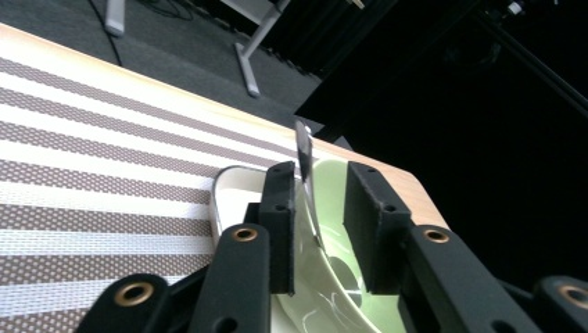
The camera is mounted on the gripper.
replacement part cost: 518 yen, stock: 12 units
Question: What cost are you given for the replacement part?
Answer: 518 yen

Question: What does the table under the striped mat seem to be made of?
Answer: Light-coloured wood

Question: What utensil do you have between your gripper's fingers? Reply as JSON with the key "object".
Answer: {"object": "spoon"}

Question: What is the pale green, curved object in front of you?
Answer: It is a bowl.

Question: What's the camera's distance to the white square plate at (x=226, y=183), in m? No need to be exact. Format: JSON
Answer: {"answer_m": 0.21}

